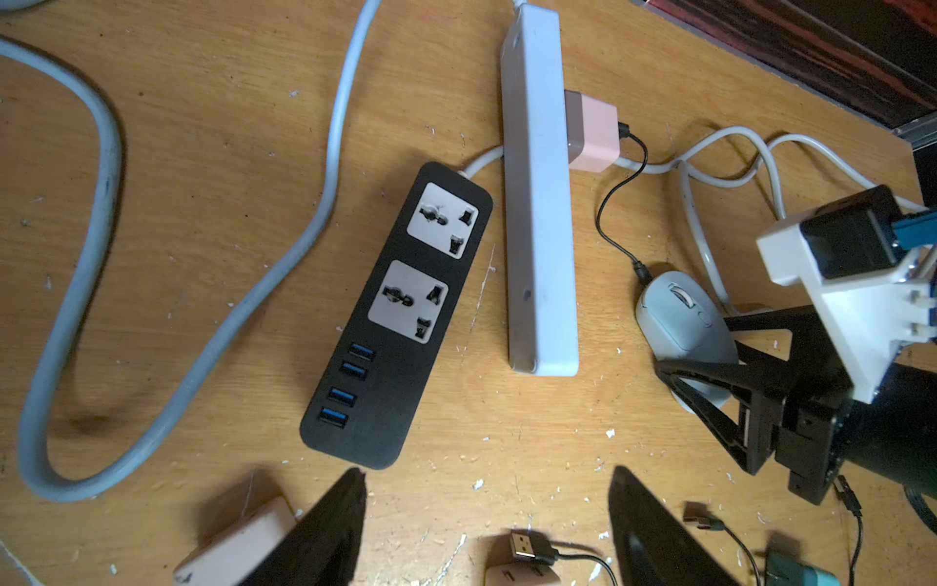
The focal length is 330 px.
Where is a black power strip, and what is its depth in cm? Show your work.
Position in the image: (400, 314)
Edges: (341, 458), (465, 178)
Size in the image = √((465 - 341)² + (458 - 178)²) = 306 px
Actual size ≈ 15.7 cm
Distance from the camera = focal length × actual size / size in the image = 330 × 15.7 / 306 = 16.9 cm
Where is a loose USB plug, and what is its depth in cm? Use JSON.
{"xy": [522, 545], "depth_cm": 19.8}
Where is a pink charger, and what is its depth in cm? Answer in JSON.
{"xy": [593, 134], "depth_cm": 22.0}
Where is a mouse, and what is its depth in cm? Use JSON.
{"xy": [675, 320], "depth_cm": 24.4}
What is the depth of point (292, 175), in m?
0.20
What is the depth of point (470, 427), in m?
0.21
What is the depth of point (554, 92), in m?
0.21
